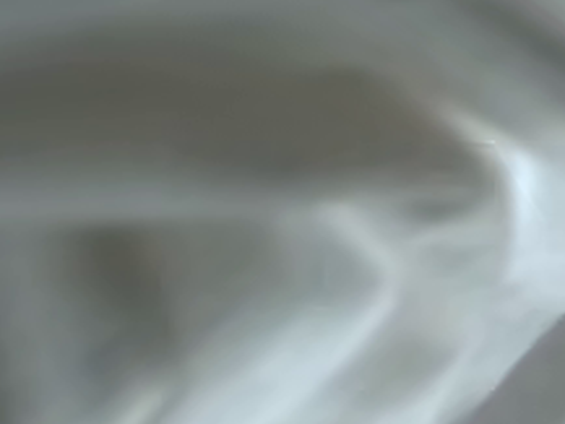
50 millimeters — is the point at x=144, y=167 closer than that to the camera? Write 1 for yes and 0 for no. 0
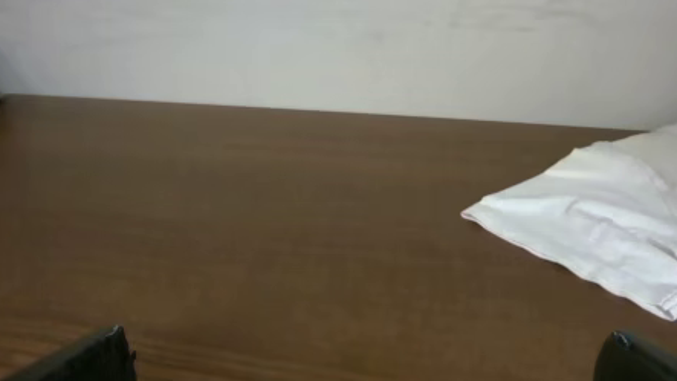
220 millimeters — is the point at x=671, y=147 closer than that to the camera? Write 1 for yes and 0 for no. 0
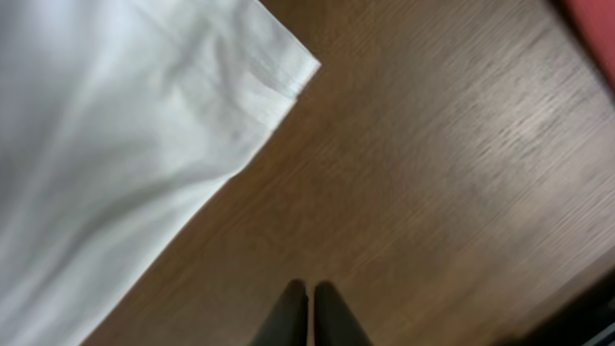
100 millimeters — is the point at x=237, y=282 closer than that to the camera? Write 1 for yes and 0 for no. 0
